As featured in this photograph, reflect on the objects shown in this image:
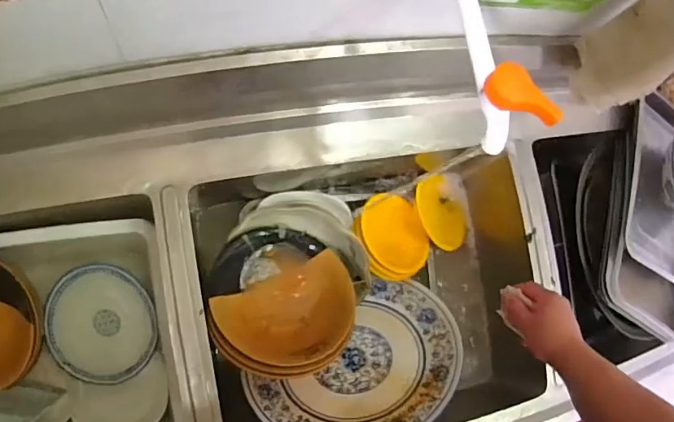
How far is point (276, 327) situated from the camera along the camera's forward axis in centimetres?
79.6

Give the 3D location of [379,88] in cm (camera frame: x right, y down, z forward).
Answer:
(6.1, -16.8, 67.7)

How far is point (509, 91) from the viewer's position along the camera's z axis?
351mm

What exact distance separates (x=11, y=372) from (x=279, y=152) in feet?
1.782

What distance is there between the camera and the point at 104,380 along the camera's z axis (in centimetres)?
70.4

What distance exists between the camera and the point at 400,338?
2.637 ft

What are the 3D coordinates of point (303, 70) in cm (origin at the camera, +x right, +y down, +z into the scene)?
(-4.0, -17.4, 60.6)

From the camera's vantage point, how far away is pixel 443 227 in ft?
2.943

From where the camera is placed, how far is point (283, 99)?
651 mm

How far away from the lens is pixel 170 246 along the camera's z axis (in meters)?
0.643

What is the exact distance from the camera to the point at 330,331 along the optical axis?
2.617 ft

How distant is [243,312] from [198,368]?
19.8 cm

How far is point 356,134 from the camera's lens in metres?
0.713

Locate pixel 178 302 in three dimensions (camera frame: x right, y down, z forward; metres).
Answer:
(-0.207, 0.122, 0.632)
